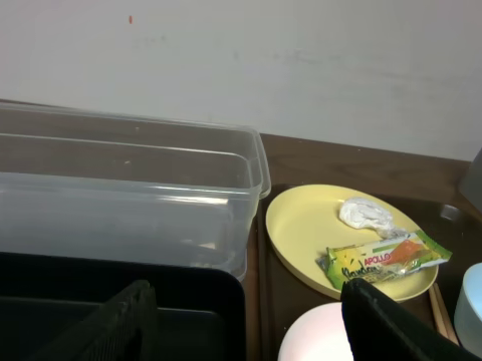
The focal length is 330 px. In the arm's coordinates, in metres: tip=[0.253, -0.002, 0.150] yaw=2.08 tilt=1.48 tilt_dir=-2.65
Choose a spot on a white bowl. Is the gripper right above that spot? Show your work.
White bowl: at (312, 336)
Where the gripper would land: below the image
Offset right in the image ~ 0.068 m
Offset up in the image ~ 0.075 m
Image right, in the arm's axes = (cos(yaw), sin(yaw)) = (cos(2.08), sin(2.08)) = (-0.487, 0.873)
Image up, in the arm's axes = (-sin(yaw), cos(yaw)) = (-0.873, -0.487)
Move = offset right * image right + offset up * image up = 0.068 * (-0.487, 0.873) + 0.075 * (-0.873, -0.487) = (-0.099, 0.023) m
Target = tip + move = (0.253, -0.002) + (-0.099, 0.023) = (0.154, 0.021) m
Distance to move = sqrt((-0.099)**2 + 0.023**2) = 0.102 m
Lined up (within 0.02 m)? 0.102 >= 0.02, so no
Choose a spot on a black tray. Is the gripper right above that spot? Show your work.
Black tray: at (13, 291)
Where the gripper would land: below the image
Offset right in the image ~ -0.161 m
Offset up in the image ~ 0.108 m
Image right, in the arm's axes = (cos(yaw), sin(yaw)) = (cos(2.08), sin(2.08)) = (-0.487, 0.873)
Image up, in the arm's axes = (-sin(yaw), cos(yaw)) = (-0.873, -0.487)
Move = offset right * image right + offset up * image up = -0.161 * (-0.487, 0.873) + 0.108 * (-0.873, -0.487) = (-0.016, -0.193) m
Target = tip + move = (0.253, -0.002) + (-0.016, -0.193) = (0.237, -0.195) m
Distance to move = sqrt((-0.016)**2 + (-0.193)**2) = 0.194 m
Lined up (within 0.02 m)? 0.194 >= 0.02, so no
